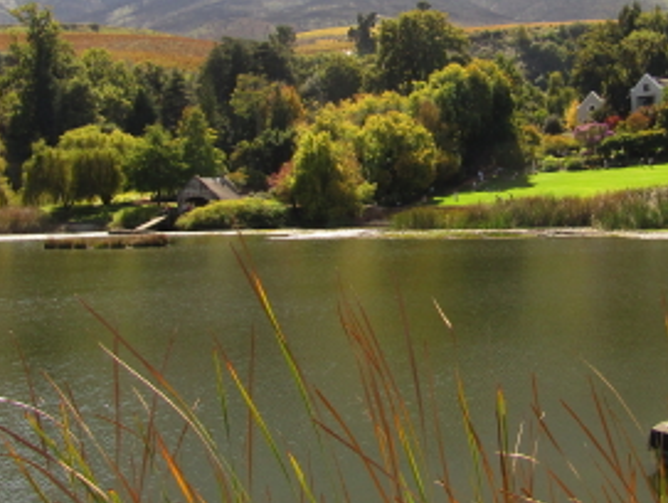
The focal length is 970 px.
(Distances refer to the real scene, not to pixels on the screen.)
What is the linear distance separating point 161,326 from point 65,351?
2434mm

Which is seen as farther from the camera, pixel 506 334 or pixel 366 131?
pixel 366 131

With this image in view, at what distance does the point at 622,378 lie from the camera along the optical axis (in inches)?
483

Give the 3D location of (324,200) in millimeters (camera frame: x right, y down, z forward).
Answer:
(-416, -2502, 48007)

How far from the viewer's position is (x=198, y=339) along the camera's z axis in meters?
17.4

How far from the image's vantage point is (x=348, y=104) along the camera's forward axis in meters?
57.8

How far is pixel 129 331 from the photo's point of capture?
59.6 feet

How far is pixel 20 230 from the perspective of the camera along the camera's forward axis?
51102 mm

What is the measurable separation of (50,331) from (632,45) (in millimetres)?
58557

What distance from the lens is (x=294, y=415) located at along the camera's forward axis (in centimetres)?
1162

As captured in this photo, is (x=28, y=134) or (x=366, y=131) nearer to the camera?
(x=366, y=131)

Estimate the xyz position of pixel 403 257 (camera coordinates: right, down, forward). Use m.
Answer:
(2.26, 0.19, 31.49)

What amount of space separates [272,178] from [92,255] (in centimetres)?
1754

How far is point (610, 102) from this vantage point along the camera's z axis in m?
65.7

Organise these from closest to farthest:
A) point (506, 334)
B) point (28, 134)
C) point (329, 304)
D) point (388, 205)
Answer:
point (506, 334)
point (329, 304)
point (388, 205)
point (28, 134)

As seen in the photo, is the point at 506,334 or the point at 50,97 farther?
the point at 50,97

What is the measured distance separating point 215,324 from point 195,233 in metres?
29.3

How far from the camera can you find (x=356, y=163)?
50183 mm

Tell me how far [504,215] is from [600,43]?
3676 centimetres

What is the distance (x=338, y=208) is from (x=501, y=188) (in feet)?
30.0

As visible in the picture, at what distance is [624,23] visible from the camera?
239 ft

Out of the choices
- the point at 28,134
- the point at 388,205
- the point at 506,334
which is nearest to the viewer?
the point at 506,334

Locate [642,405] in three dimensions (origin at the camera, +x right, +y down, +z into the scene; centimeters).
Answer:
(350, 176, 1082)
